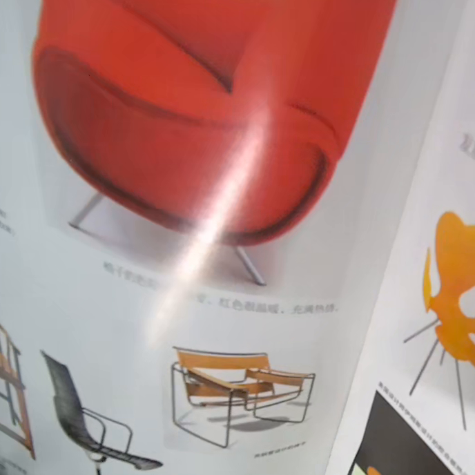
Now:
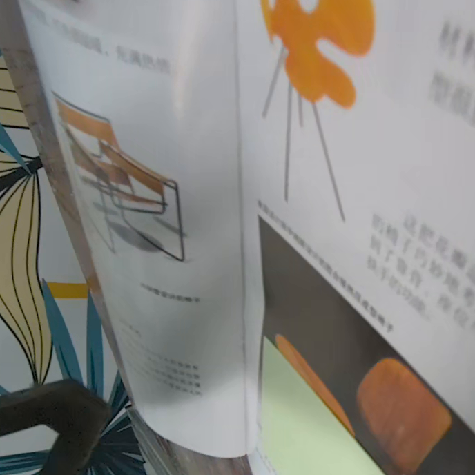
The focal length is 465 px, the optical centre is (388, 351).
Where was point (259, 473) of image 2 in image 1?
out of view
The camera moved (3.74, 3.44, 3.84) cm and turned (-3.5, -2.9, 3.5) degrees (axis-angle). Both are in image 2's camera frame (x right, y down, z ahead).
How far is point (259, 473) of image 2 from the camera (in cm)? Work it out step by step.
Match in image 1: out of view, so can't triangulate
Depth by eye ≈ 18.9 cm
